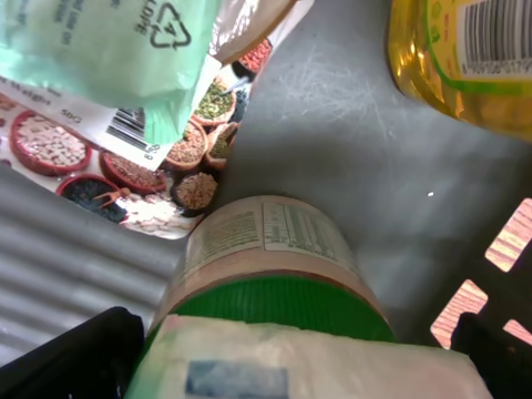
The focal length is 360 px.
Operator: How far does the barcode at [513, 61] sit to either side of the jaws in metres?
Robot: Right by 0.043m.
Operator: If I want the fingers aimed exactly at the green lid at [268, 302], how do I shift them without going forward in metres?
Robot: Left by 0.004m, up by 0.017m.
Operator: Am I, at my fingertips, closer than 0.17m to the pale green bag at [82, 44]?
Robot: Yep.
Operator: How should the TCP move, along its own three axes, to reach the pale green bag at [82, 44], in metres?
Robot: Left by 0.043m, up by 0.068m, forward by 0.011m.
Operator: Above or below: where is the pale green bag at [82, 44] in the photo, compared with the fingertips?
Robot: Above.
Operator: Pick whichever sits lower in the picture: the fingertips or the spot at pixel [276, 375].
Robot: The spot at pixel [276, 375].
